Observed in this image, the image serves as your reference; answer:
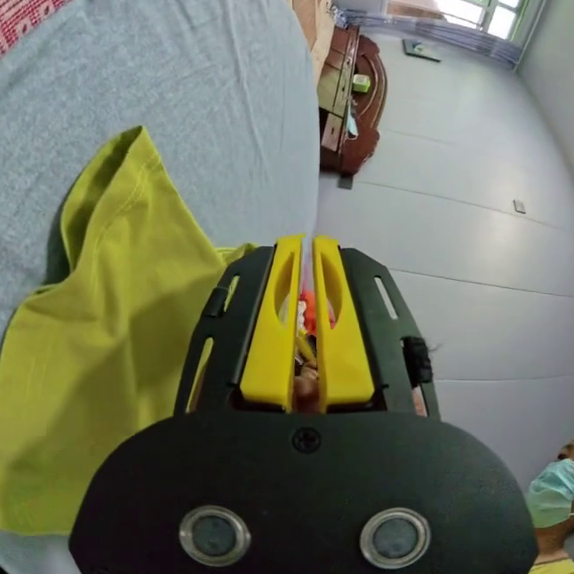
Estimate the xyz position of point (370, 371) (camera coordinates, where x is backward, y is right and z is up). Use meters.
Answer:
(-0.070, 0.024, -0.025)

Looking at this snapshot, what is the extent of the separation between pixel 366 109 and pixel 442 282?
4.433ft

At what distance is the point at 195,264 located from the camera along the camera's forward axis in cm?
16.0

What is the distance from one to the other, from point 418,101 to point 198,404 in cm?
241.4

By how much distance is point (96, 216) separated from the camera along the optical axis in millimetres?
83

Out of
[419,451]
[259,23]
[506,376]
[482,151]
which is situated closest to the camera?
[419,451]

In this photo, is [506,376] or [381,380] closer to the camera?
[381,380]

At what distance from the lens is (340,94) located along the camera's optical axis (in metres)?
1.37

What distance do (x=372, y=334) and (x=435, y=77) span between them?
2.89 m

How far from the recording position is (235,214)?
10.16 inches

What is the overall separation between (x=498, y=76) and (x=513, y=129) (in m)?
1.13

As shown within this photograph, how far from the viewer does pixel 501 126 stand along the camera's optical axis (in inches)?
54.43

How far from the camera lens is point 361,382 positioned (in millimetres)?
67

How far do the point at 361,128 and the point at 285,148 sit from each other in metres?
1.42

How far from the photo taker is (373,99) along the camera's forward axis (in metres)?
1.52

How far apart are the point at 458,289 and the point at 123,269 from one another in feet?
4.85

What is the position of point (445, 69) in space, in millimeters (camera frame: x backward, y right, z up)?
(-1628, 1665, 2222)

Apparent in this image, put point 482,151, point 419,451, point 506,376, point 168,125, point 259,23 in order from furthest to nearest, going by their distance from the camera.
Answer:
point 482,151, point 506,376, point 259,23, point 168,125, point 419,451

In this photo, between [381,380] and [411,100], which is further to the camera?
[411,100]

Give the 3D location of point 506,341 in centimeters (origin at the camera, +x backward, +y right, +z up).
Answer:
(-107.5, 121.3, -36.3)

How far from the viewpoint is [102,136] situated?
0.273 feet

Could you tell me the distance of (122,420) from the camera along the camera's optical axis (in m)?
0.12

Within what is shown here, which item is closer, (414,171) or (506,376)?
(506,376)
